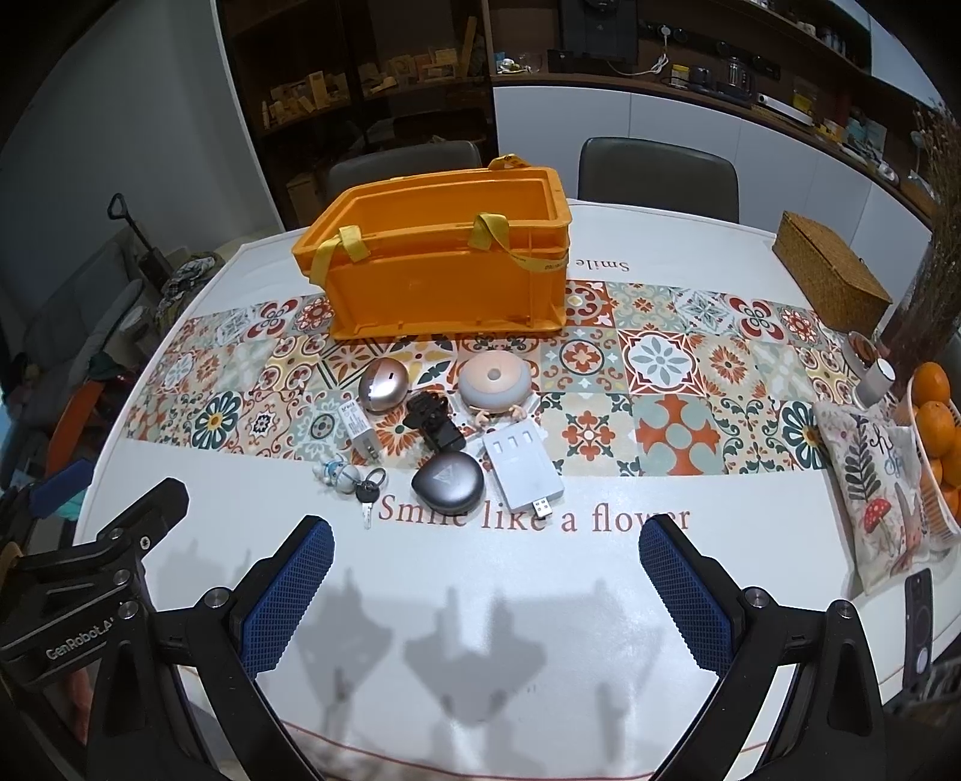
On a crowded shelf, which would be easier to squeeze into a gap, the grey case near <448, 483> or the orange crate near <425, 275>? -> the grey case
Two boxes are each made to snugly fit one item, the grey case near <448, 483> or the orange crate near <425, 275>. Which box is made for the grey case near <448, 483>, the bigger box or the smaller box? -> the smaller box
